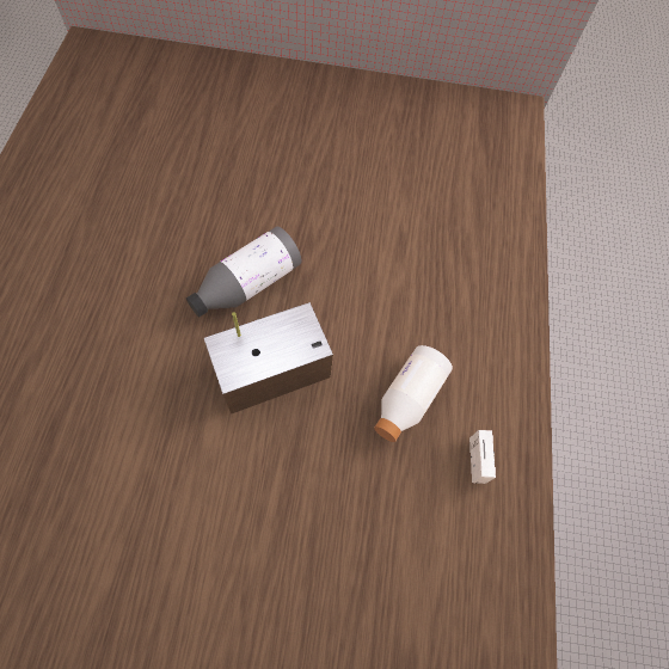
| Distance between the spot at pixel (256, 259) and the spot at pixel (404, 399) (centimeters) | 26.1 |
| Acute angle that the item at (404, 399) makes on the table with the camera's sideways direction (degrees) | 56 |
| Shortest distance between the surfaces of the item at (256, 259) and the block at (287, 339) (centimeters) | 5.5 |
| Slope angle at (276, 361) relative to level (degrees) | 0 |
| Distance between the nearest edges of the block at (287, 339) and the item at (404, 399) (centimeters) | 7.3 |
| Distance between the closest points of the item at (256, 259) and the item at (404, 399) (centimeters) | 19.6 |
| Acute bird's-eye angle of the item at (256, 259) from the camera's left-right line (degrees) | 40 |
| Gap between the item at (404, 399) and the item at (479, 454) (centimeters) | 6.3 |
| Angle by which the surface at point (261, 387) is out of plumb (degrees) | 0 |
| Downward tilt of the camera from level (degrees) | 65 |
